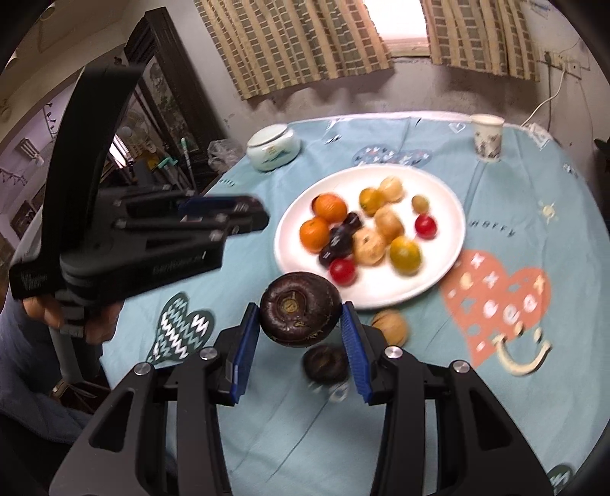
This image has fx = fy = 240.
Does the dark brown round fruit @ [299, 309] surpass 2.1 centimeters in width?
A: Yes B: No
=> A
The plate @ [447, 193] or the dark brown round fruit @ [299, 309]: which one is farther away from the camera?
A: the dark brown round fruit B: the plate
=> B
